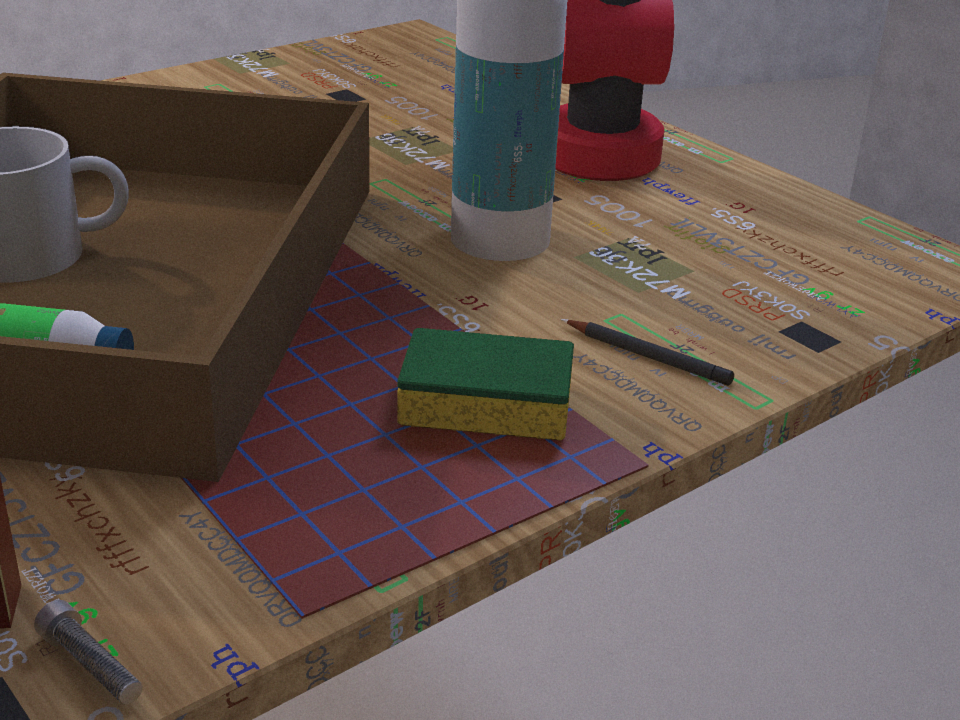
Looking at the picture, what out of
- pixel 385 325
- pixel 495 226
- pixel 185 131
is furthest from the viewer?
pixel 185 131

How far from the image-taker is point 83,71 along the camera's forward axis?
3.153m

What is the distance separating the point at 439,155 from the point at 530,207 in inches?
8.28

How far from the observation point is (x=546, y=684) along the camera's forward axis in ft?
5.485

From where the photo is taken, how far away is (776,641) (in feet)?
5.762

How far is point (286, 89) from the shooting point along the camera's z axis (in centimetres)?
124.6

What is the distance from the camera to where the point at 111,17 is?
310.9 centimetres

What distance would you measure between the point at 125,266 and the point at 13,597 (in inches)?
13.77

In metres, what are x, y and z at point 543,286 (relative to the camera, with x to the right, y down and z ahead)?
(0.045, -0.052, 0.916)

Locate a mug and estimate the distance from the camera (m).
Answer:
[45, 203], 0.868 m

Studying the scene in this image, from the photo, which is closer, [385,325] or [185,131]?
[385,325]

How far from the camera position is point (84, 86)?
1.021 metres

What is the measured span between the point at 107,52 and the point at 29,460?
265.1 cm

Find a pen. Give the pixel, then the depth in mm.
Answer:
(654,351), 828 mm

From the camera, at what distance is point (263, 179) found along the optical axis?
104.2 centimetres

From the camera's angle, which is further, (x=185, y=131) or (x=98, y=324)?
(x=185, y=131)

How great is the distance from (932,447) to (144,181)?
1.567 m

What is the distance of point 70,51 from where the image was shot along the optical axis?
3120mm

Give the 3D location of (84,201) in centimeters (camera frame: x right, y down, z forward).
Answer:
(-30.8, -12.3, 99.8)
